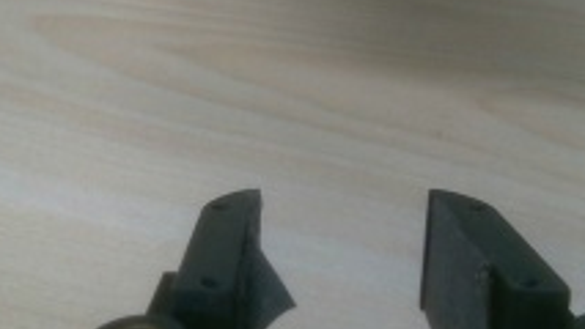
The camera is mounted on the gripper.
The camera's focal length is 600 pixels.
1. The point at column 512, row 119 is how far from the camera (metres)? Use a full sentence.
The image puts the point at column 512, row 119 at a depth of 0.172 m.
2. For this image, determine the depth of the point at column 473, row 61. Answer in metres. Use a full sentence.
The point at column 473, row 61 lies at roughly 0.181 m from the camera.
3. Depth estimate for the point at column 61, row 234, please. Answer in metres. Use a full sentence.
The point at column 61, row 234 lies at roughly 0.164 m from the camera.
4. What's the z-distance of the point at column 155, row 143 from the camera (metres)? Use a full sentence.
The z-distance from the camera to the point at column 155, row 143 is 0.175 m.
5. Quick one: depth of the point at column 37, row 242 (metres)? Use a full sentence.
The range from the camera to the point at column 37, row 242 is 0.163 m.
